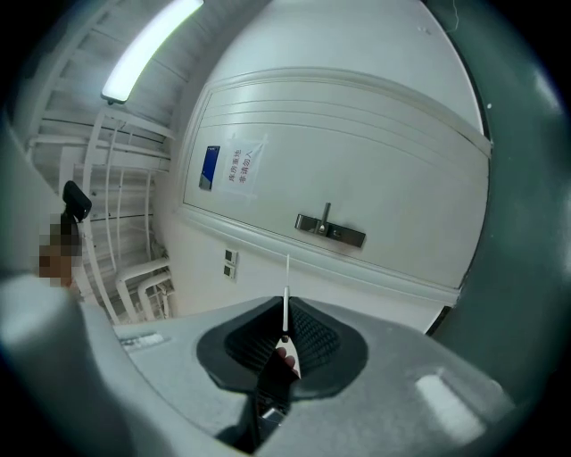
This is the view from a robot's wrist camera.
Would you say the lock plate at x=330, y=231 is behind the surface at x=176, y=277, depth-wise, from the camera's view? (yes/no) no
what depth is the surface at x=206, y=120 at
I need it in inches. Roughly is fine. Its depth is about 28 in.
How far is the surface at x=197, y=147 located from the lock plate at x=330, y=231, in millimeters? That's roughly 1020 mm.
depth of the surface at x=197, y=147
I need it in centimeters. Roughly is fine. I'd say 77 cm.
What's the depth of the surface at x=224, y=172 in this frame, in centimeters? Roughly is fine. Maybe 73 cm.
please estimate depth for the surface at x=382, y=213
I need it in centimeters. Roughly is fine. Approximately 53 cm.
